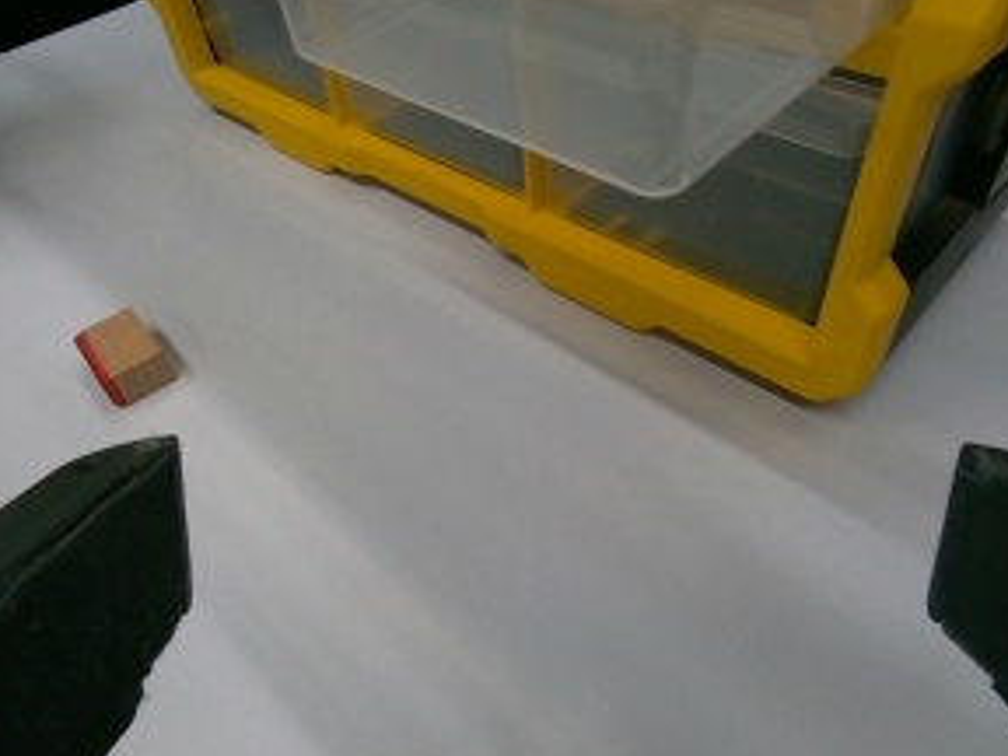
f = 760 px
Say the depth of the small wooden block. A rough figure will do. 28 centimeters
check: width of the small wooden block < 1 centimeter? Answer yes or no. no
